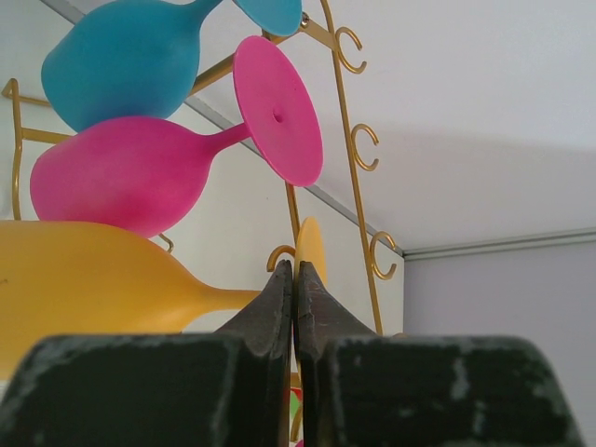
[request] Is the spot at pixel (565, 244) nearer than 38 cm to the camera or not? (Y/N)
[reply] N.
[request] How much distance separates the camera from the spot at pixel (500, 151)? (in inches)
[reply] The z-distance from the camera to the spot at pixel (500, 151) is 24.6 in.
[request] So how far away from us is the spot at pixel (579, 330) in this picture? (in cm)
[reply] The distance between the lens and the spot at pixel (579, 330) is 81.8 cm.
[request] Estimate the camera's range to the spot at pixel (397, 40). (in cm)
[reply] The spot at pixel (397, 40) appears at a camera distance of 44.8 cm.
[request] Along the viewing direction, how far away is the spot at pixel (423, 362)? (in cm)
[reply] From where the picture was taken, the spot at pixel (423, 362) is about 3.3 cm away.
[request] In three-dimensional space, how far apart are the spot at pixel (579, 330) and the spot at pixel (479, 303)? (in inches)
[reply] The actual distance between the spot at pixel (579, 330) and the spot at pixel (479, 303) is close to 8.7 in.
